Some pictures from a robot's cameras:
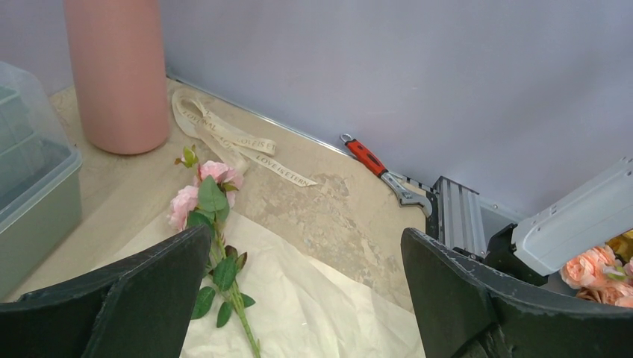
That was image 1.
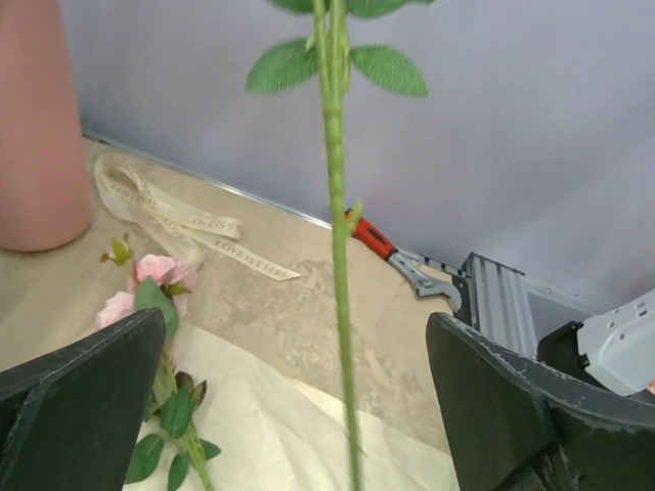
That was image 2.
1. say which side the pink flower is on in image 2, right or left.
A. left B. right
A
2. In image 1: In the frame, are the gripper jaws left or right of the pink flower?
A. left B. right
B
